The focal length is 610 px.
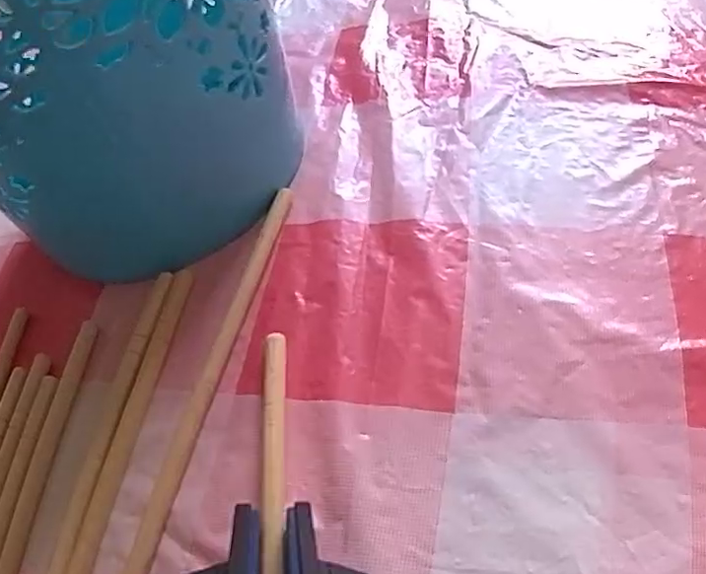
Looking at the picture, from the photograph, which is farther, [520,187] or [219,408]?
[520,187]

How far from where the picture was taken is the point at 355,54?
0.228m

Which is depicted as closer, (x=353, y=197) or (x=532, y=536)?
(x=532, y=536)

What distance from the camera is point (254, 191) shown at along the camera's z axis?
0.578 ft

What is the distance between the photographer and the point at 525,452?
0.411 feet

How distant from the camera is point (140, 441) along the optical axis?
144 millimetres

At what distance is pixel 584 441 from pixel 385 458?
4.5 centimetres

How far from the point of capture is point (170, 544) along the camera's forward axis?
0.412 feet

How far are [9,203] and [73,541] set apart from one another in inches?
3.72

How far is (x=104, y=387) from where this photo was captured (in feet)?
0.517

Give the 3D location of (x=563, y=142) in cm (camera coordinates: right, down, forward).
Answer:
(6.6, -4.6, 17.9)

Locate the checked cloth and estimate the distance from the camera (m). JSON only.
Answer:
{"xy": [621, 359], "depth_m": 0.134}

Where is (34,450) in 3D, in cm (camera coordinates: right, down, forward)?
(-8.9, 4.4, 14.9)

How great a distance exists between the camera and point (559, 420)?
0.128 meters

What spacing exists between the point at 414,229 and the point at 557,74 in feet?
0.290

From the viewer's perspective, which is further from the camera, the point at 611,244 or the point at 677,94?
the point at 677,94

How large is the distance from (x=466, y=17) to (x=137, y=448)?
0.204 metres

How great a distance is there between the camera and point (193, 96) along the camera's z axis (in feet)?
0.465
